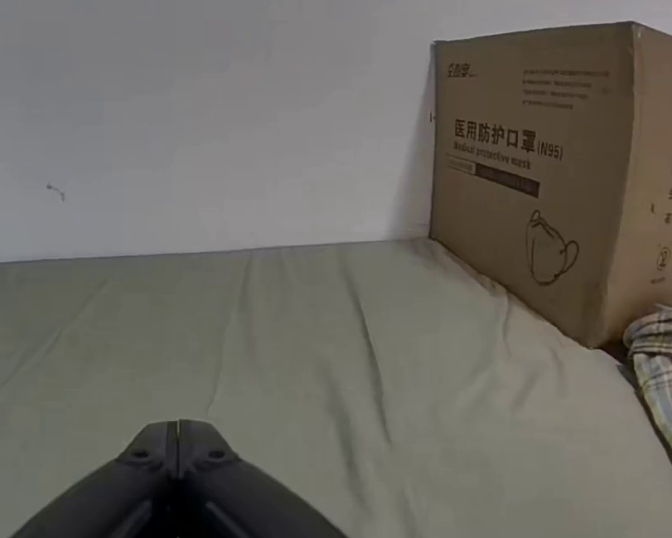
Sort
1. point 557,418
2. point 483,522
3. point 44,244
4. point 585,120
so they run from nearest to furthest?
point 483,522, point 557,418, point 585,120, point 44,244

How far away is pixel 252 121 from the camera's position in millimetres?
1011

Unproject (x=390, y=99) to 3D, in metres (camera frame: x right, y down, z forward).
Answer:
(0.149, -0.400, 1.108)

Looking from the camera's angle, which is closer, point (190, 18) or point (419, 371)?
point (419, 371)

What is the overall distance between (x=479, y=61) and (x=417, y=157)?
305mm

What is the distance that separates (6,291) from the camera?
2.484 ft

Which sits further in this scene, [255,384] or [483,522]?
[255,384]

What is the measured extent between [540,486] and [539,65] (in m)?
0.677

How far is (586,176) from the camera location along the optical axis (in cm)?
72.2

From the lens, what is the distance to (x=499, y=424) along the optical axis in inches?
21.43

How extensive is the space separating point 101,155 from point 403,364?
29.90 inches

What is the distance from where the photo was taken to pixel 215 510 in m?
0.078

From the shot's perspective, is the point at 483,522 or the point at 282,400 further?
the point at 282,400

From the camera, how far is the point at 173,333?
68.4 cm

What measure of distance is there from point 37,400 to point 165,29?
79.3 cm

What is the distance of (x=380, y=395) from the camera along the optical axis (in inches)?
23.17

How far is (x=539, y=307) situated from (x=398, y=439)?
0.478 m

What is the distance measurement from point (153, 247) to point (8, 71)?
20.93 inches

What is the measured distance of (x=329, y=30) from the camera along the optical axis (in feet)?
3.273

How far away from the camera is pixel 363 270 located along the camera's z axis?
0.993 metres

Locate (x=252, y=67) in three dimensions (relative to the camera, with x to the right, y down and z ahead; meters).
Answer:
(-0.167, -0.444, 0.969)

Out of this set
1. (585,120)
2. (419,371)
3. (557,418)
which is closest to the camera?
(557,418)

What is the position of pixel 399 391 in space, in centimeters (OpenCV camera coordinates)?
(8.7, 15.4, 59.9)
